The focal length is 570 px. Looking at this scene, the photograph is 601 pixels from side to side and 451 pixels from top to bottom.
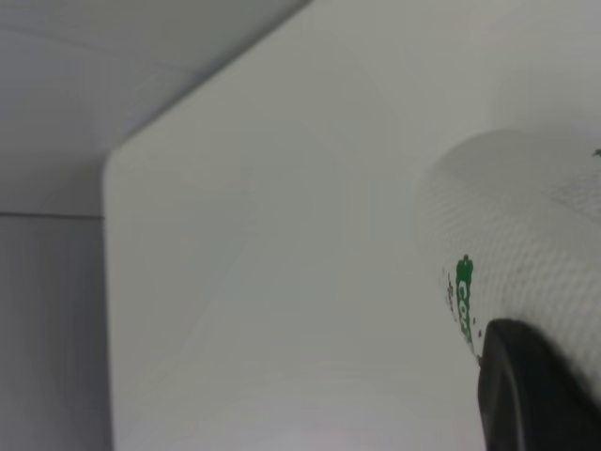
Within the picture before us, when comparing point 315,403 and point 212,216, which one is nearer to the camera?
point 315,403

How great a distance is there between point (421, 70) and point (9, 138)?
44.0 centimetres

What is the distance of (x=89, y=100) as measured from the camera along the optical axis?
0.545m

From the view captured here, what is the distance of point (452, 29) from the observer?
13.37 inches

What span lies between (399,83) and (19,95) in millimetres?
348

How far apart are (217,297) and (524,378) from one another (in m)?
0.411

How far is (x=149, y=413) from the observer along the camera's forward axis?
56.2 centimetres

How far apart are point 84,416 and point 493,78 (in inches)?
22.51

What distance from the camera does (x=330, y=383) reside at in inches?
15.59

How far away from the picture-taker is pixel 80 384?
0.668 metres

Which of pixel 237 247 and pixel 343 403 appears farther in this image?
pixel 237 247

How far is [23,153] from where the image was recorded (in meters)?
0.627

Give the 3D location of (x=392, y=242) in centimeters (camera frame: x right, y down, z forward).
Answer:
(5.4, 0.7, 36.3)

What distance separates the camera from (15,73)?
1.581ft

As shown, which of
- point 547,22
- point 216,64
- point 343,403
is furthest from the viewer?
point 216,64

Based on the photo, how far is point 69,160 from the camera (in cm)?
66.3

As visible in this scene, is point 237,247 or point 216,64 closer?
point 237,247

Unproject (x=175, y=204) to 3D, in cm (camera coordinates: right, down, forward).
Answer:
(-12.6, -2.7, 55.0)

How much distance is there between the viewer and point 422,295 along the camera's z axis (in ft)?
1.137

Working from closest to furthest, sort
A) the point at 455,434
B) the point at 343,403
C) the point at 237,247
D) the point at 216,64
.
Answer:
the point at 455,434 < the point at 343,403 < the point at 237,247 < the point at 216,64

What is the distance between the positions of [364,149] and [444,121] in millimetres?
61

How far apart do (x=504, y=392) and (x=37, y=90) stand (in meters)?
0.512

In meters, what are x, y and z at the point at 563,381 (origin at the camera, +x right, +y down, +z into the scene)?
(0.044, 0.026, 0.099)
